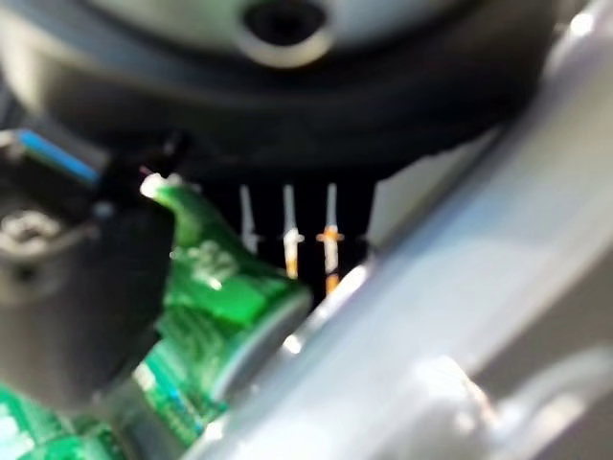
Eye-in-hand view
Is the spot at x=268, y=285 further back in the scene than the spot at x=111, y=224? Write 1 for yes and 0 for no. 1
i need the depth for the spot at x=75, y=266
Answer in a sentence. The camera is 6.1 cm from the spot at x=75, y=266.
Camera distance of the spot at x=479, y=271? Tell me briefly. 7.0 cm or so.
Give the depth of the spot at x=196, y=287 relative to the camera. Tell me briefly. 8.9 cm or so.
